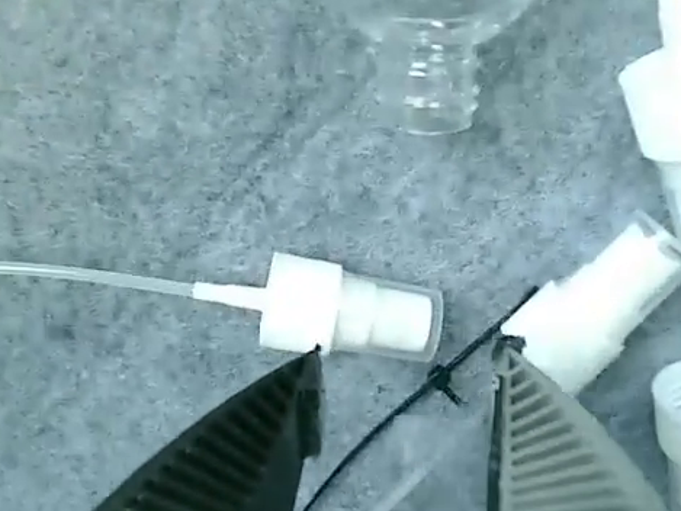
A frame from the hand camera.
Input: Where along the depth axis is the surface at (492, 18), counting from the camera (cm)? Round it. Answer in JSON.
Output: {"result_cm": 14}
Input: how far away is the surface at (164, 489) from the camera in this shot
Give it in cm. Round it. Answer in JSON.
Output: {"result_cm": 9}
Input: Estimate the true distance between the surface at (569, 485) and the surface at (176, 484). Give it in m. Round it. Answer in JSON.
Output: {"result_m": 0.06}
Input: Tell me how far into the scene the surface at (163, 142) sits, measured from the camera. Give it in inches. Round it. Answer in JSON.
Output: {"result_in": 6}
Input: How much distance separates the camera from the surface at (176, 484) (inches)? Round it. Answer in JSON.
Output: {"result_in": 4}
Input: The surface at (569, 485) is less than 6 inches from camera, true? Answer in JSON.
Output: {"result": true}
